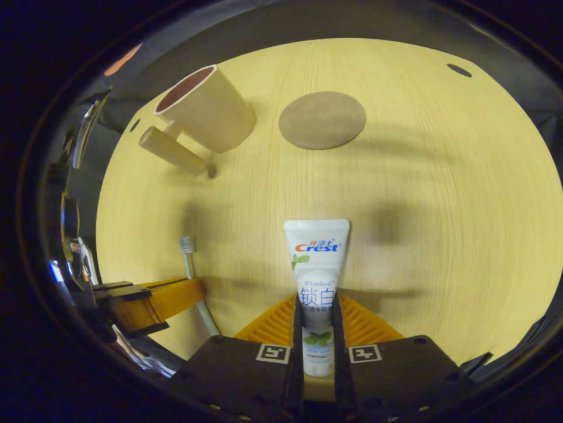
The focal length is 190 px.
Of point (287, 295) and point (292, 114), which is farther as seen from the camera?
point (292, 114)

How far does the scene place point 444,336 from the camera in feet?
0.284

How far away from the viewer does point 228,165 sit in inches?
7.80

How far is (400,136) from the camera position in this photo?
5.67 inches

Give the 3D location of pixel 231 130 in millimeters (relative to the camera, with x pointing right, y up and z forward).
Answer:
(-56, 94, 174)

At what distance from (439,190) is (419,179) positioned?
0.023m

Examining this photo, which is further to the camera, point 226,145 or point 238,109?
point 226,145

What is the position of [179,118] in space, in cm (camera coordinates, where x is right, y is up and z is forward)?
(-9.5, 9.0, 12.8)

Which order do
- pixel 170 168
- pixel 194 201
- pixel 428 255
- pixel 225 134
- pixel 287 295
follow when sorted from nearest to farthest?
pixel 428 255 → pixel 287 295 → pixel 225 134 → pixel 194 201 → pixel 170 168

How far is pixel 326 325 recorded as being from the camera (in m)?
0.114

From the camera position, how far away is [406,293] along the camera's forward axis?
0.115m

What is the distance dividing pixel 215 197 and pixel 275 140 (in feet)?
0.301

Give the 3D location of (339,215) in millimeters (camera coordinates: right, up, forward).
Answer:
(47, -4, 148)

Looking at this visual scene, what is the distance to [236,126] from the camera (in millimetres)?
175

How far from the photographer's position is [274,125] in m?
0.192

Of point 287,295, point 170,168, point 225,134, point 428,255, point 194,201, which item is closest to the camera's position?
point 428,255

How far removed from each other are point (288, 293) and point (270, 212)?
0.268 feet

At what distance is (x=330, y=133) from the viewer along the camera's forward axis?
16.5cm

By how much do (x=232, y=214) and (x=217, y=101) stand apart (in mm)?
122

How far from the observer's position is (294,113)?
0.606ft

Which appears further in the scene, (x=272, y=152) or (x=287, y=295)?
(x=272, y=152)

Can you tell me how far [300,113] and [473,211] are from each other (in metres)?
0.213
